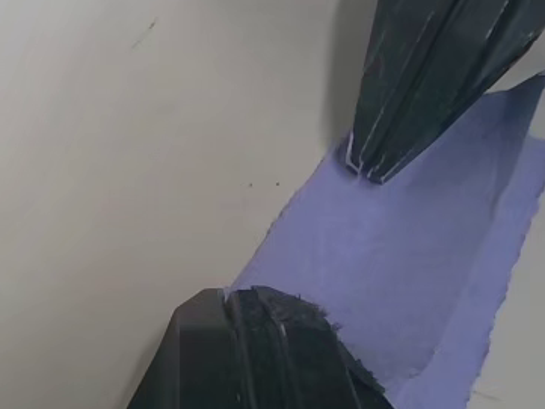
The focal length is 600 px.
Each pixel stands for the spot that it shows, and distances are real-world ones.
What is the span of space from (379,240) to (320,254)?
0.011 m

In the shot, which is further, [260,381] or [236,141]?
[236,141]

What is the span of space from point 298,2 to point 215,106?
0.037 meters

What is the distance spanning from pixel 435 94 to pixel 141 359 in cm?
6.9

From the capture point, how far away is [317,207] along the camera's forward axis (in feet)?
0.371

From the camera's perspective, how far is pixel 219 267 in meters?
0.103

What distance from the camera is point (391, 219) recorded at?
11.4 centimetres

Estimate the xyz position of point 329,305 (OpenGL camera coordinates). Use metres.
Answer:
(0.009, -0.017, -0.100)

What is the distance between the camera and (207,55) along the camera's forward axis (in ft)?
0.418

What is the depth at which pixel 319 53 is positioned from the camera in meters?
0.134

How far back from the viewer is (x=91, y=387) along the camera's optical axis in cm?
8.6

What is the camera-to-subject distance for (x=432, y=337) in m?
0.103

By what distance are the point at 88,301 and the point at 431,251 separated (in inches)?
2.40

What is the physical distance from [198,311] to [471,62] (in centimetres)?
6.5

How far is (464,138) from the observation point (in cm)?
12.7

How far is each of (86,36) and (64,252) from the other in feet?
0.166

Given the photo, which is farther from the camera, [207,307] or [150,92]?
[150,92]

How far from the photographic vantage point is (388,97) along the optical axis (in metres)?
0.113

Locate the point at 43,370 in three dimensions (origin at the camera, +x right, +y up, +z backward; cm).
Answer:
(-3.5, -2.5, -8.5)

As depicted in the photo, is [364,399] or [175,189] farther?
[175,189]

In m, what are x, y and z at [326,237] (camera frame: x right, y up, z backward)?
(0.010, -0.006, -0.109)
